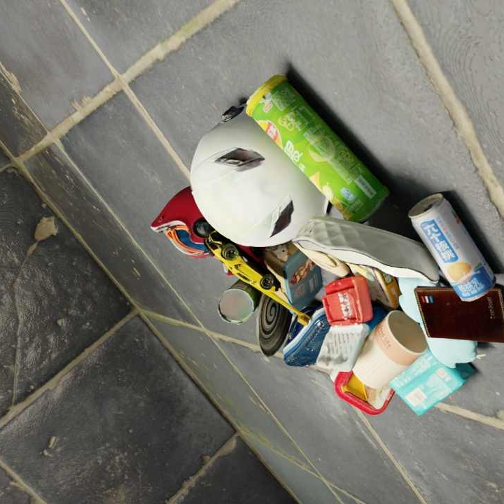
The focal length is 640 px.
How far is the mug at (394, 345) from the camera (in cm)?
103.9
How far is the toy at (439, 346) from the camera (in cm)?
96.2
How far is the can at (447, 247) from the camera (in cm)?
80.5
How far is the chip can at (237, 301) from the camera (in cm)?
130.7
